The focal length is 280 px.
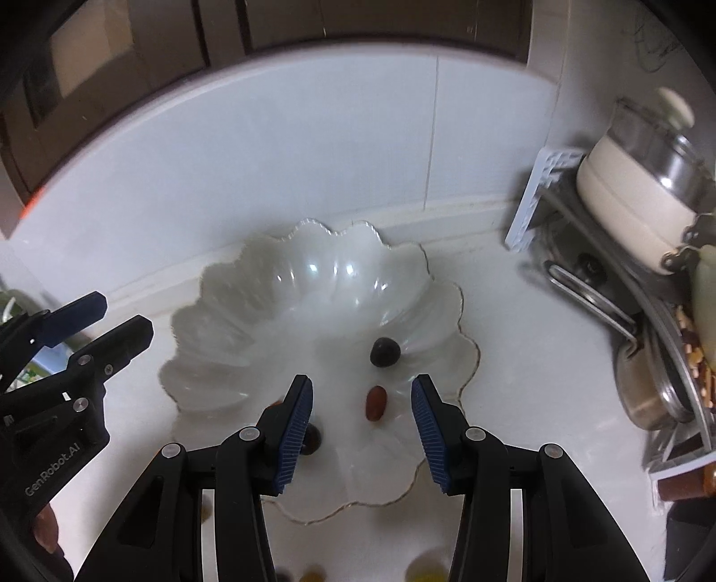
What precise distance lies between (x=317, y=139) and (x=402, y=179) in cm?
11.1

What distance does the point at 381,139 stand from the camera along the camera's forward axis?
24.3 cm

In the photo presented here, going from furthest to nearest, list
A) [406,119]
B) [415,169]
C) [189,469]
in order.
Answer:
[415,169] > [406,119] > [189,469]

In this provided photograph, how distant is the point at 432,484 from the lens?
207 millimetres

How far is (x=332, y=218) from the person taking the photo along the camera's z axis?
311mm

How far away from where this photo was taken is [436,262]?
34.7 cm

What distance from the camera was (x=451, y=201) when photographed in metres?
0.332

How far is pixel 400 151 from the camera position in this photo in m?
0.259

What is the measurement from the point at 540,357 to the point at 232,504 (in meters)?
0.322

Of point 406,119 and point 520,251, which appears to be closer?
point 406,119

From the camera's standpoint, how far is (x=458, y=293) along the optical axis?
23.2 centimetres

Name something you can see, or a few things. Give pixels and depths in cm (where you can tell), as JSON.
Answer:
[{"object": "white scalloped glass bowl", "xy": [231, 313]}, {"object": "red date", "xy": [377, 403], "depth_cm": 23.3}, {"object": "dark round fruit", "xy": [384, 352], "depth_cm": 25.1}]

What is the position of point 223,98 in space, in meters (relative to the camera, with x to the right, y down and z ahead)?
(-0.119, -0.179, 0.162)

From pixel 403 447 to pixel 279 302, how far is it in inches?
7.98

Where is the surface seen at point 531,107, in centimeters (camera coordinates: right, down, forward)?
(20.8, -24.6, 22.1)

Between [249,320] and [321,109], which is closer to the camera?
[321,109]

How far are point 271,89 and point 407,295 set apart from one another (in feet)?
0.769

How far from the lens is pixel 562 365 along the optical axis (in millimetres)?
257
